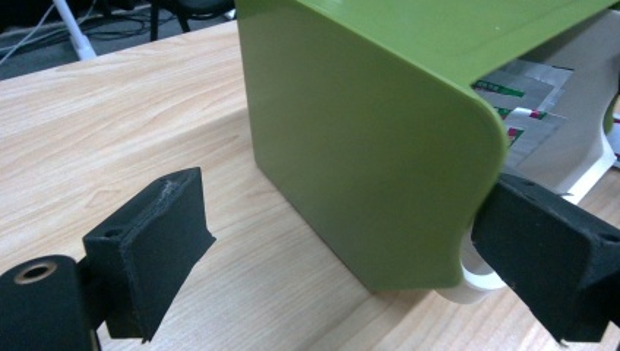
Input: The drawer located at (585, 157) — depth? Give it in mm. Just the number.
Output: 165
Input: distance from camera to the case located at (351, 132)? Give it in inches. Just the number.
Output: 4.7
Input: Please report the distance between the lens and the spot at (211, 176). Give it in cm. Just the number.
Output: 22.1
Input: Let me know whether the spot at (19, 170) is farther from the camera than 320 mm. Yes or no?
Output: No
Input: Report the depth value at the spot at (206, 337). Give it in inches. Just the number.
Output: 6.1
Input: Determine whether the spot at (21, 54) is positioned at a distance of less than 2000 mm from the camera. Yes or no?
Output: Yes
